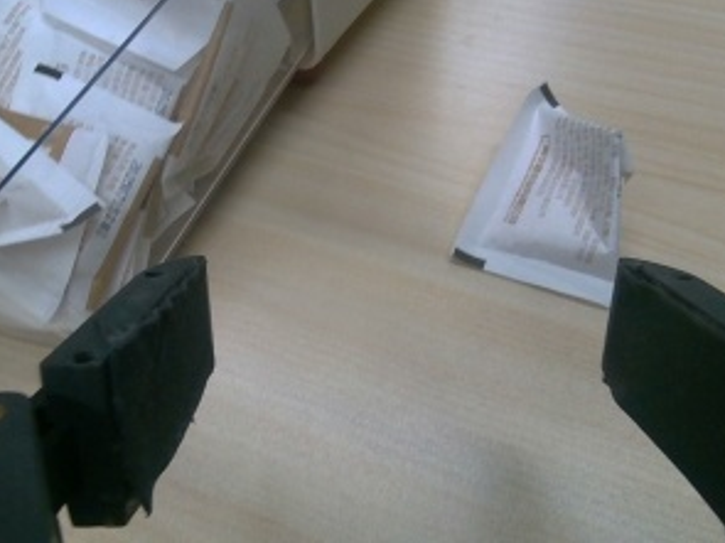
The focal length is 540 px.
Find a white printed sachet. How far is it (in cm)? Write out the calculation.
Pixel: (536, 237)
Endpoints: (527, 281), (597, 127)
Size in the image = √((597 − 527)² + (281 − 127)²) = 169 px
Physical size ≈ 4.9 cm
Distance = focal length × physical size ÷ size in the image = 540 × 4.9 ÷ 169 = 15.7 cm
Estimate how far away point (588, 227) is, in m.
0.155
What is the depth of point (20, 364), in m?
0.144
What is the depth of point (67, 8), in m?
0.144
